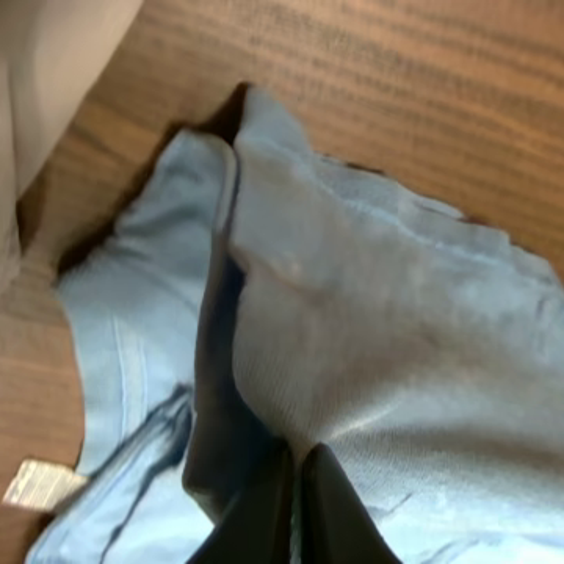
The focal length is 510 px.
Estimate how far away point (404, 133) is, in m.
0.177
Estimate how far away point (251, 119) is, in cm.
15.7
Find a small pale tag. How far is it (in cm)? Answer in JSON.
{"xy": [44, 484], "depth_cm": 21.5}
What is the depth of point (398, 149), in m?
0.179
